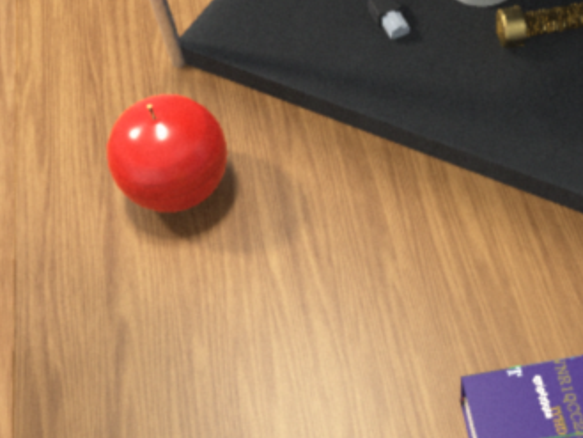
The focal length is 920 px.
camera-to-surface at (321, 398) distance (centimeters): 47.7
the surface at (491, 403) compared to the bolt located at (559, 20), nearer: surface at (491, 403)
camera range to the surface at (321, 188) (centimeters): 55.1
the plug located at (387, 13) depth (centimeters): 58.6
